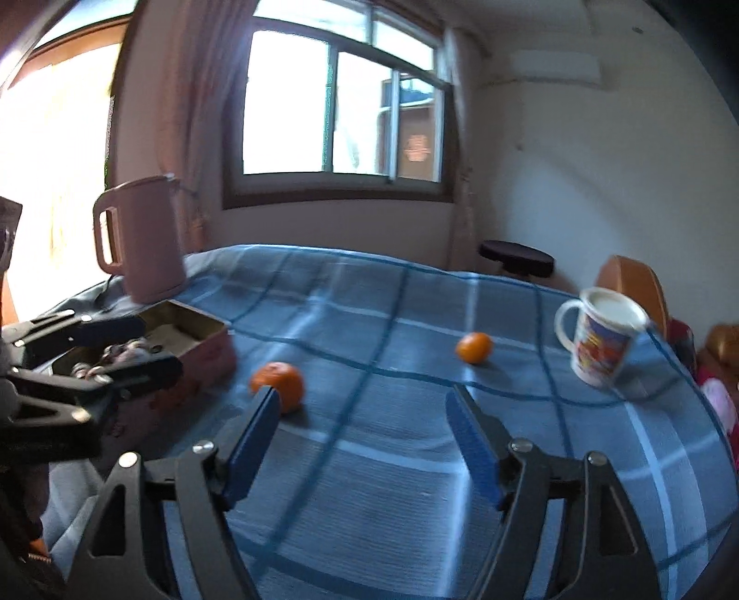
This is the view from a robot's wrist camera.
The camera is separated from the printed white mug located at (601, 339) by 22.7 cm.
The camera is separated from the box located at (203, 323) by 28.9 cm.
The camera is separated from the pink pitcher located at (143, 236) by 37.5 cm.
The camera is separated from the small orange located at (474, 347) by 29.1 cm.
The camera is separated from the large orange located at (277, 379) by 21.7 cm.
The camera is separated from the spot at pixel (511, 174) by 199.5 cm.
